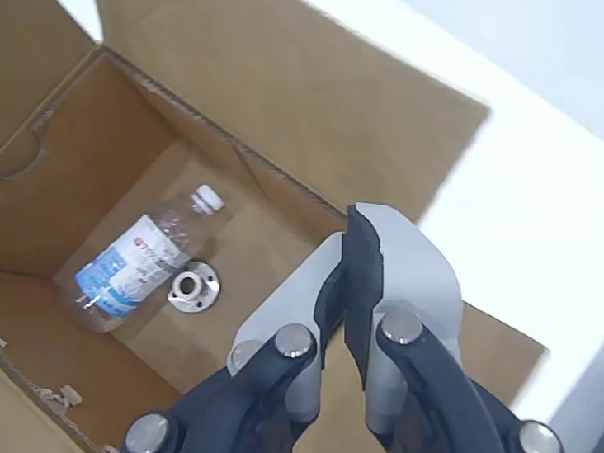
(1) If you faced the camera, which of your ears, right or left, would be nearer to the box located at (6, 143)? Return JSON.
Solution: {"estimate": "right"}
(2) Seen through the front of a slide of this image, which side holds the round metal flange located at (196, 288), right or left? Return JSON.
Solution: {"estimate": "left"}
